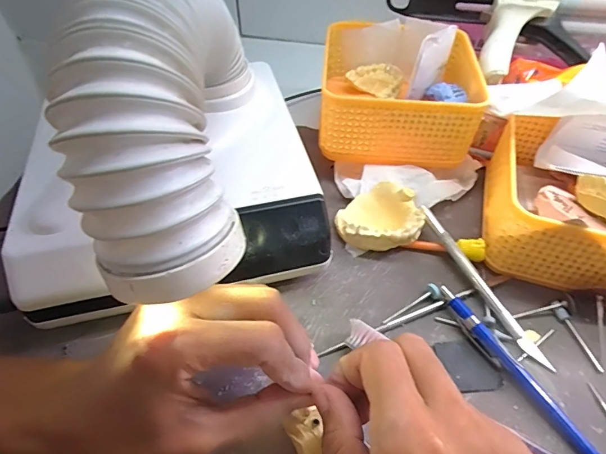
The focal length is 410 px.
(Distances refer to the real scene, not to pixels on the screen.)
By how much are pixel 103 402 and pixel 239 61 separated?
0.778ft

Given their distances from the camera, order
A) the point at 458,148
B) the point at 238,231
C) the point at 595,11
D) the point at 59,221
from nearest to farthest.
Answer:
the point at 238,231 < the point at 59,221 < the point at 458,148 < the point at 595,11

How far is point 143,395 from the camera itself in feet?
0.57

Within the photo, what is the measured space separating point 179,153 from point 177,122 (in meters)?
0.01

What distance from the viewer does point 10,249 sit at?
258mm

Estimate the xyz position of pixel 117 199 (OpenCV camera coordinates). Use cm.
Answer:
(-6.7, -1.0, 14.9)

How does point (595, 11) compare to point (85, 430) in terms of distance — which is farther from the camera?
point (595, 11)

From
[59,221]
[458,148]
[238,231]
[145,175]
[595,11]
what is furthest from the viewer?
[595,11]

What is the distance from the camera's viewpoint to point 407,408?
15.1 cm

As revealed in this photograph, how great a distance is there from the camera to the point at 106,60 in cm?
15.1

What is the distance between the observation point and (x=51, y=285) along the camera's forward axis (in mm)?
246

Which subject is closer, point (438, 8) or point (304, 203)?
point (304, 203)

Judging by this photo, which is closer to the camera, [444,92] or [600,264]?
[600,264]

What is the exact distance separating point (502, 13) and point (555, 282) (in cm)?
26.2

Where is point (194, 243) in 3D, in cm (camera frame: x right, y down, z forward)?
(-4.3, 0.6, 16.4)

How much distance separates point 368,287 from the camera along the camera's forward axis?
0.30 metres

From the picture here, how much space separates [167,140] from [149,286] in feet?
0.19

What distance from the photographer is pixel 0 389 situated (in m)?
0.21

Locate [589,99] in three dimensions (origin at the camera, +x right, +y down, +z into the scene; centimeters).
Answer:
(19.3, -8.6, 27.7)

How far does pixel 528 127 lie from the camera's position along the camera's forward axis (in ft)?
1.13

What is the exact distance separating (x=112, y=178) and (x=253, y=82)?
0.20 m

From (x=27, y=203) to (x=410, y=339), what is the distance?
25.6 cm

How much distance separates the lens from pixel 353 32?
1.255 ft
